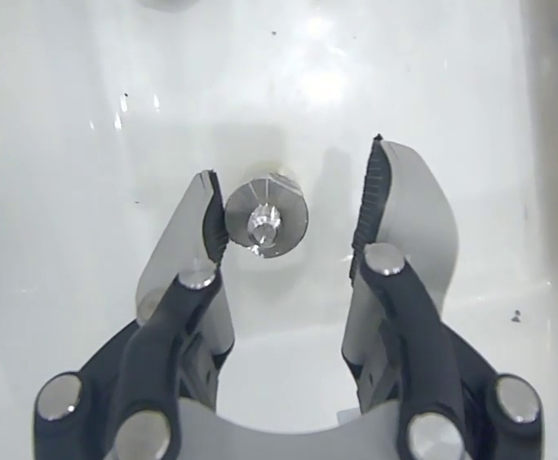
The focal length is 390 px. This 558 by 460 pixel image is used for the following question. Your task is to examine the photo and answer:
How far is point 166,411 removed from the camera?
0.066 meters

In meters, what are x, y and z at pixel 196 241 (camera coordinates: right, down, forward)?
(-0.021, 0.003, 0.101)

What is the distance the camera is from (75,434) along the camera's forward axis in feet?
0.227

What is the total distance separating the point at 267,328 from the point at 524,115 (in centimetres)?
14.0

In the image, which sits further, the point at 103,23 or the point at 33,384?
the point at 33,384

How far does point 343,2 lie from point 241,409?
0.588 ft

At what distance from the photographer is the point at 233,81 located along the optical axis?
0.482 feet

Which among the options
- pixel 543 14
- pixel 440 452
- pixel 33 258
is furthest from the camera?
pixel 33 258

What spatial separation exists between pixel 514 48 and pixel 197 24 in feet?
0.415

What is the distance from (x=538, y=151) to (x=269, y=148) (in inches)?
4.39

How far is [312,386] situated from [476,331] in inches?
3.00

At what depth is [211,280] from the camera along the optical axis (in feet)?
0.296

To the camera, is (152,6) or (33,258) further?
(33,258)

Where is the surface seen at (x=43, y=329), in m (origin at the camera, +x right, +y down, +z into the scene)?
(-0.100, 0.042, 0.176)

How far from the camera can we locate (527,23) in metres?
0.135

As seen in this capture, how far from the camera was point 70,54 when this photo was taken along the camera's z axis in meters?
0.144

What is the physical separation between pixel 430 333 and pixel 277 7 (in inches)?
4.96

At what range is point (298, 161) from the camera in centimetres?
15.5

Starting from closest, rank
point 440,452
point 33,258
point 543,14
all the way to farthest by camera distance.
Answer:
point 440,452, point 543,14, point 33,258

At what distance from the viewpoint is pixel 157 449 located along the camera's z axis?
6.1cm

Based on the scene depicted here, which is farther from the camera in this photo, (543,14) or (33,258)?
(33,258)

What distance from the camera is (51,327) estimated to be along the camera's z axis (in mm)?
176

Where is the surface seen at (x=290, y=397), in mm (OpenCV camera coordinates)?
(5, 74, 185)
